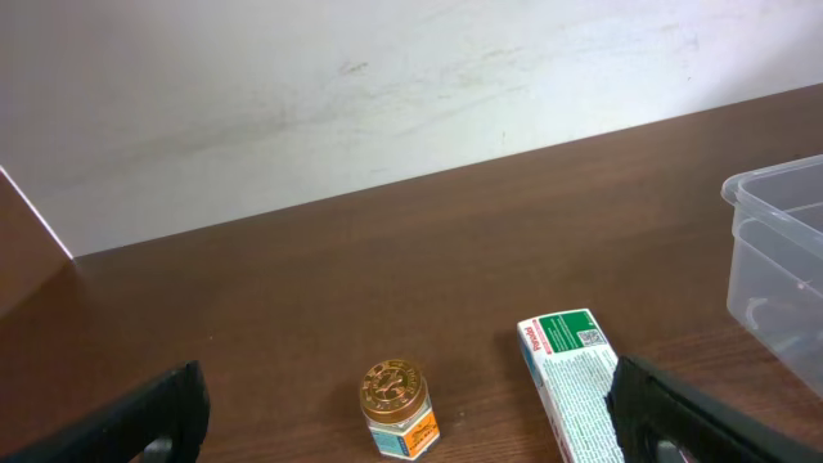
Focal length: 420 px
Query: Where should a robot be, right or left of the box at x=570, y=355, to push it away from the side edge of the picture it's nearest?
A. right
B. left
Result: A.
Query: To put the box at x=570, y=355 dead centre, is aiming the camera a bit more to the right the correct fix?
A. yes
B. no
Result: A.
